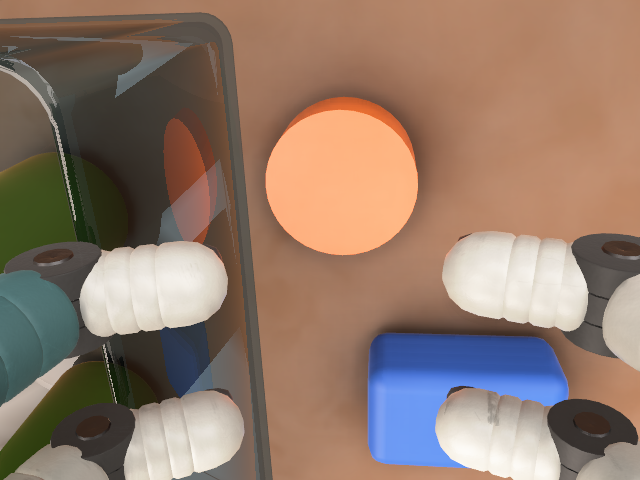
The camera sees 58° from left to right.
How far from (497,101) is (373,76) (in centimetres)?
4.8

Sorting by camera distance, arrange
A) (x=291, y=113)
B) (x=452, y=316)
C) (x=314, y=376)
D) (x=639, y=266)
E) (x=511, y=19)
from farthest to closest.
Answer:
(x=314, y=376), (x=452, y=316), (x=291, y=113), (x=511, y=19), (x=639, y=266)

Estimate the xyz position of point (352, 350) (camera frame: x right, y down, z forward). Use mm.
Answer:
(15, 52, 270)

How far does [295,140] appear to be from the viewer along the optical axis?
206 millimetres

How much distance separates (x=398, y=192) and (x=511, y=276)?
11.3 centimetres

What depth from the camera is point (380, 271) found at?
0.827ft

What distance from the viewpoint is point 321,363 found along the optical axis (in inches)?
10.84

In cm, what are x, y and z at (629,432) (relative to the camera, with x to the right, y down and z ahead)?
(5.9, 3.6, 10.9)

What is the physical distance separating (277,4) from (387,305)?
0.13 metres

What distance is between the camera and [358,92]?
0.726 ft

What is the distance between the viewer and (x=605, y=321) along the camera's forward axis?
9.2 cm

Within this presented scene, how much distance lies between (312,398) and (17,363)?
211 mm

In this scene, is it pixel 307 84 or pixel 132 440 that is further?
pixel 307 84

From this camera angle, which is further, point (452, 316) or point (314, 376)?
point (314, 376)

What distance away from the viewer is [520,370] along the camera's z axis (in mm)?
230

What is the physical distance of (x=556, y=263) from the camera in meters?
0.10

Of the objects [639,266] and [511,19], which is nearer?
[639,266]

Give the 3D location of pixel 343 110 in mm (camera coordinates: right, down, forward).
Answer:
(8, -45, 201)

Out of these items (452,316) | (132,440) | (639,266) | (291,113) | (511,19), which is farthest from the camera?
(452,316)

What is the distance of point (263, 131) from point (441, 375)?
12.1cm

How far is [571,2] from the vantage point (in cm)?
20.1

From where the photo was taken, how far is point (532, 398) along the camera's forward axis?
22.6 centimetres

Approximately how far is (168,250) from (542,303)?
66mm
